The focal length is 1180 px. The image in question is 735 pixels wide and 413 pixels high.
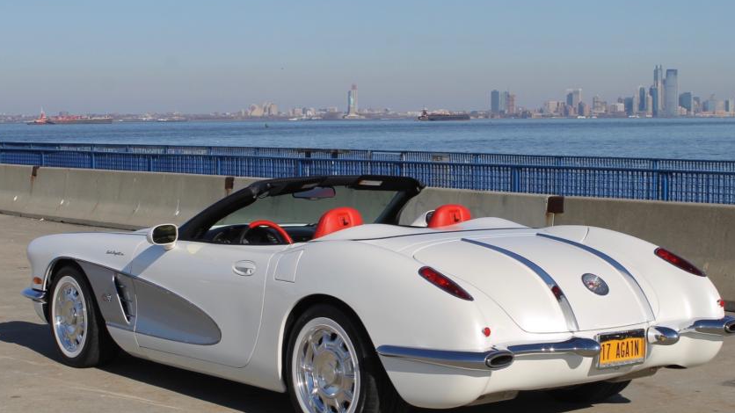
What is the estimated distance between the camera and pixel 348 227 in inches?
251

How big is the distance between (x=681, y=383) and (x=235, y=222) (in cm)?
292

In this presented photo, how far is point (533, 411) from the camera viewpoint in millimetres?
6567

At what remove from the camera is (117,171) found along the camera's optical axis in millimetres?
19215

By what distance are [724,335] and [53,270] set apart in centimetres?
433

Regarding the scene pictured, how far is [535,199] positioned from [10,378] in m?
6.73

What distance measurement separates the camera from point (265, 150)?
1090 inches

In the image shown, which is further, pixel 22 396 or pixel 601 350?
pixel 22 396

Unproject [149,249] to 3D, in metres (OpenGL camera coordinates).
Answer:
(-1.30, -0.25, -7.09)

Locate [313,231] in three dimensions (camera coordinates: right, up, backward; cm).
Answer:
(-32, -15, -704)

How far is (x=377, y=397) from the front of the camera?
5.55m

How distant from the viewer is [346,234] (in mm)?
6169

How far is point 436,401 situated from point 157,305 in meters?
2.27

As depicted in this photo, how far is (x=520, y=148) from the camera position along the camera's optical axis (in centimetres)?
7824

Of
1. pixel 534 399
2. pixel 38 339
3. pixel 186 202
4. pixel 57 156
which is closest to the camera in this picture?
pixel 534 399

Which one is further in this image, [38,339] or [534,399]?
[38,339]

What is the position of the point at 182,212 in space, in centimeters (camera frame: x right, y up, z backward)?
(-279, -9, -1794)

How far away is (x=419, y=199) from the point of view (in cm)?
1477

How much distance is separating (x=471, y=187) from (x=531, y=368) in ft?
38.4

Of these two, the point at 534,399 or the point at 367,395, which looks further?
the point at 534,399

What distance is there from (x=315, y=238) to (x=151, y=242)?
48.7 inches

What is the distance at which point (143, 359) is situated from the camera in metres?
8.05

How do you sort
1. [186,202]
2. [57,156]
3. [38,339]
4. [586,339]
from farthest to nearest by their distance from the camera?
[57,156]
[186,202]
[38,339]
[586,339]
